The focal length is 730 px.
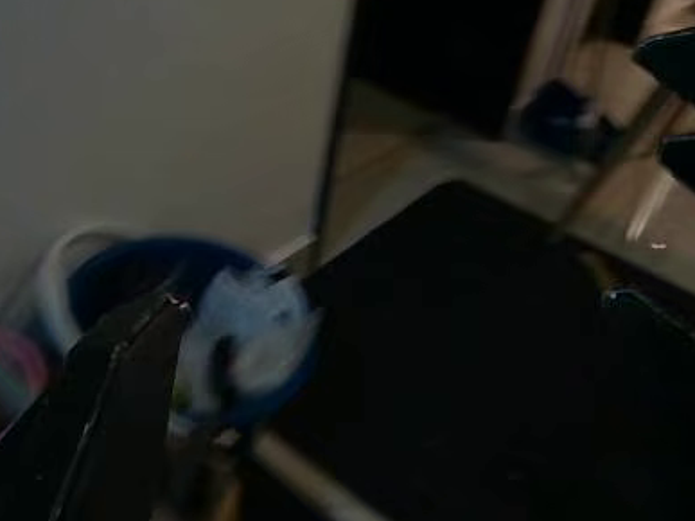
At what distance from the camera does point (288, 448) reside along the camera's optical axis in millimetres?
1020

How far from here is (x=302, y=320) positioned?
2.816 feet

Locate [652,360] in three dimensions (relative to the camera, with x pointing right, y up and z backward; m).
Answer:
(0.040, -0.013, -0.097)

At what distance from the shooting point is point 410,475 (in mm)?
1019

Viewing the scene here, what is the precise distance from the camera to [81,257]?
81.8 centimetres

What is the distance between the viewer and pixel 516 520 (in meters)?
0.987

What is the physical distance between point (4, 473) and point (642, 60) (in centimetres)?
17.2

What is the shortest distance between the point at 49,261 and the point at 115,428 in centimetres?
71.1

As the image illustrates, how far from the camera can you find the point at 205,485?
2.080 ft

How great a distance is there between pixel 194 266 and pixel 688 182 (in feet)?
2.605

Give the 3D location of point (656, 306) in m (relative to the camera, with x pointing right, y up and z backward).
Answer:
(0.042, -0.006, -0.100)

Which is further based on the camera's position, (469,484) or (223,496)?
(469,484)

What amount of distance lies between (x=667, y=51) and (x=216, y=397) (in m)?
0.691

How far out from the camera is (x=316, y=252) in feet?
4.326

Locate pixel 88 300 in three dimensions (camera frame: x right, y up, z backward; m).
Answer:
(-0.288, -0.044, -0.812)

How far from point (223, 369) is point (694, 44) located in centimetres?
70.6

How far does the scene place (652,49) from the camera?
0.570ft

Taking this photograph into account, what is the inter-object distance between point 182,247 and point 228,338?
13.3 centimetres

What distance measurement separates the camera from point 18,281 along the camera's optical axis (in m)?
0.759
